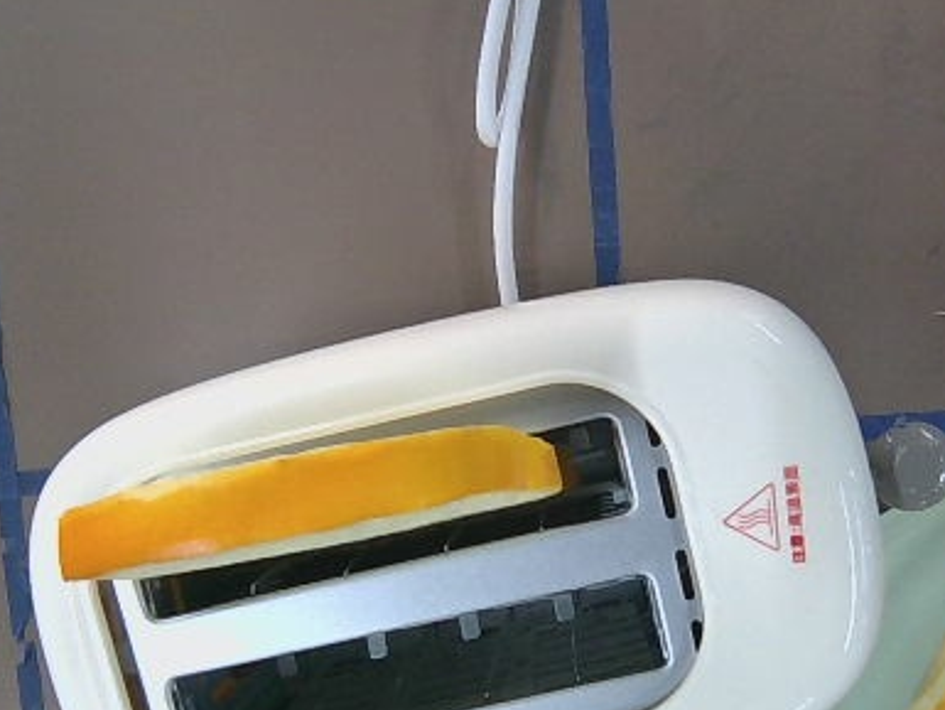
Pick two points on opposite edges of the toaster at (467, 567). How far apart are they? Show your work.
Physical size: about 22.0 cm
Edge pixels: (48, 664), (870, 474)
Size in pixels = sqrt((870 - 48)^2 + (664 - 474)^2) = 844 px
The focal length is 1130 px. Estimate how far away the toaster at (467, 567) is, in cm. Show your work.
Distance from the camera = focal length * physical size / size in pixels = 1130 * 22.0 / 844 = 29.5 cm
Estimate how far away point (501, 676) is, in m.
0.321
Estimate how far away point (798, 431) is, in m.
0.284
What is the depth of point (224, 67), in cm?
43.0
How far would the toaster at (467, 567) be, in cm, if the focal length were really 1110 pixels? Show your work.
Distance from the camera = focal length * physical size / size in pixels = 1110 * 22.0 / 844 = 28.9 cm
